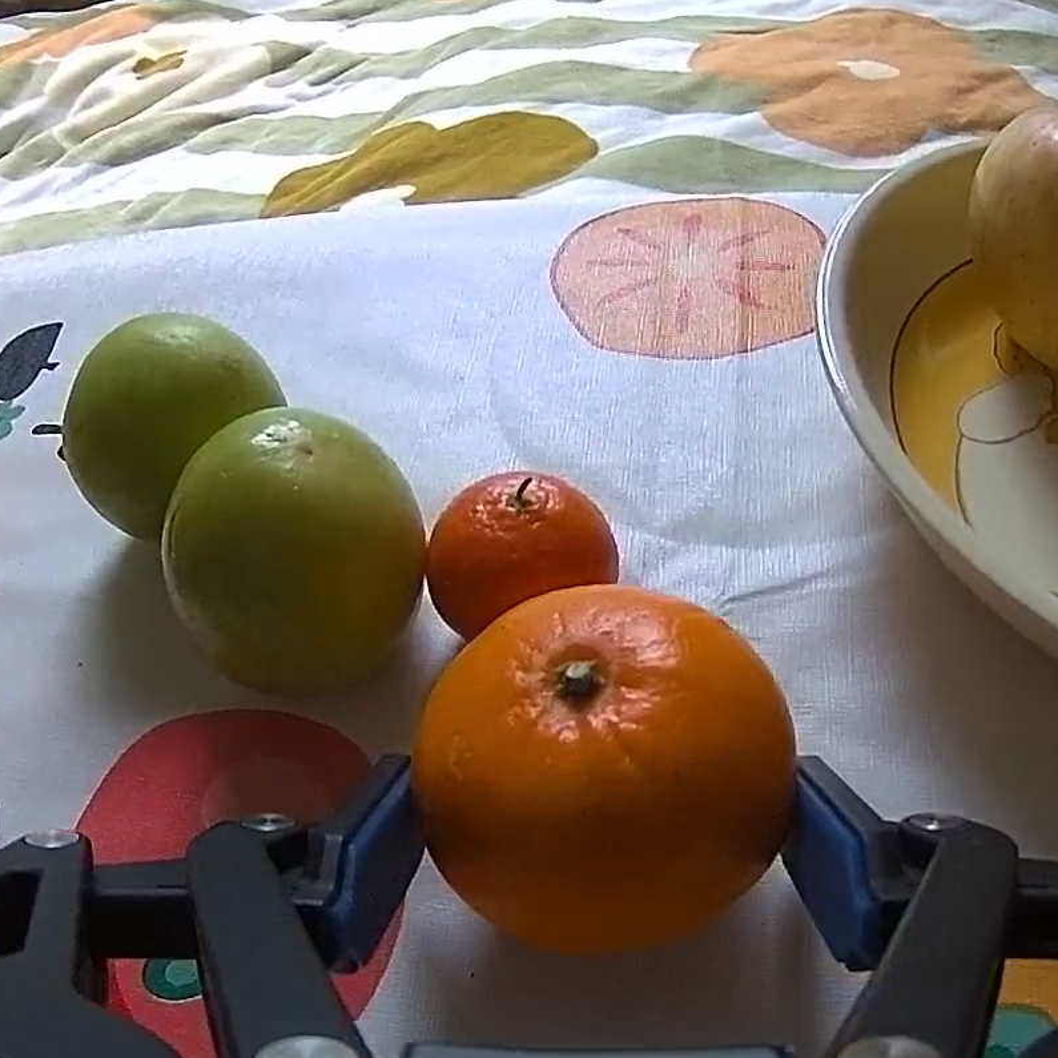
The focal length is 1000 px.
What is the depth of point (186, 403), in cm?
19.9
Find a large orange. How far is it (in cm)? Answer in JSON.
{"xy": [606, 752], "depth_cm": 11.4}
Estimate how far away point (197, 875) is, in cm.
8.6
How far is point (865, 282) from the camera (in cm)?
22.6
